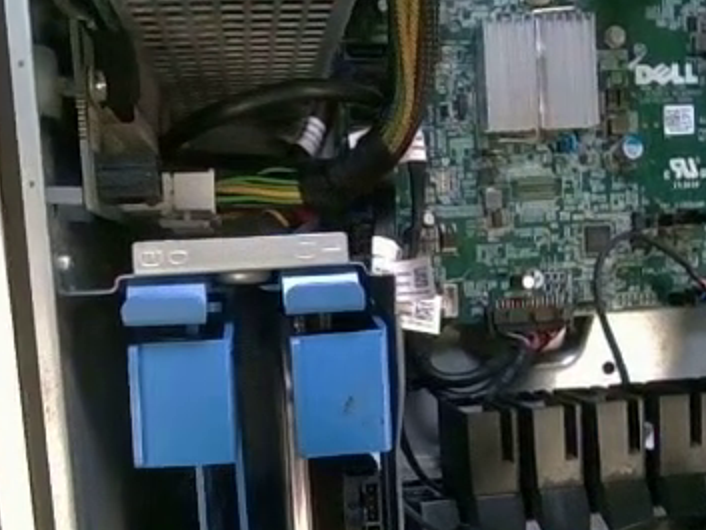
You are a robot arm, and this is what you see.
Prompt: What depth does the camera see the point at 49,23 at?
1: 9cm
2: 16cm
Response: 2

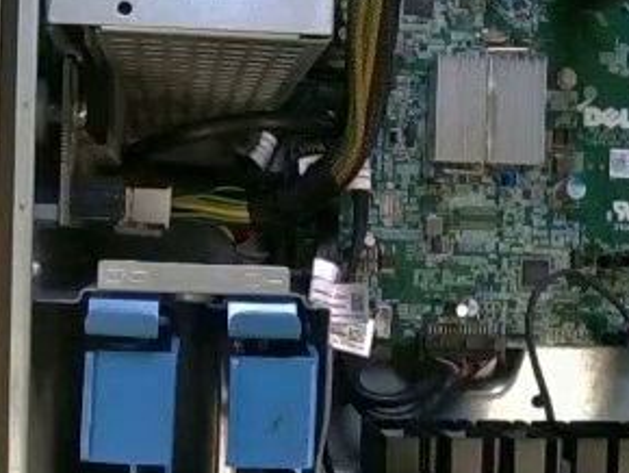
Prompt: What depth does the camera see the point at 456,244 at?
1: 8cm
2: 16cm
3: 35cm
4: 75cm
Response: 3

